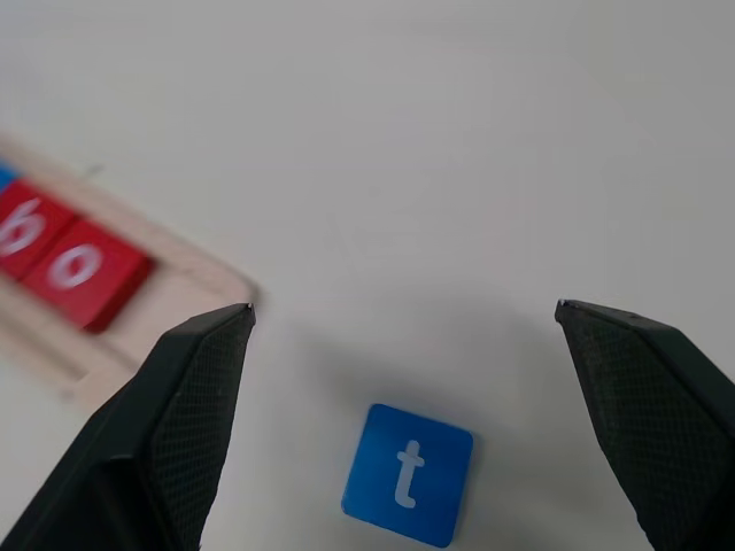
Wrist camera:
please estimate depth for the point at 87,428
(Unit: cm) Estimated at 6.0 centimeters.
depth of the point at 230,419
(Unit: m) 0.087 meters, roughly.
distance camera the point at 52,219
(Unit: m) Approximately 0.166 meters.
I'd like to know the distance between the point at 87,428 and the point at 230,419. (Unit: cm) approx 3.0 centimeters
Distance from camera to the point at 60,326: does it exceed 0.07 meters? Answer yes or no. yes
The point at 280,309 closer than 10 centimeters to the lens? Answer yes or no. no
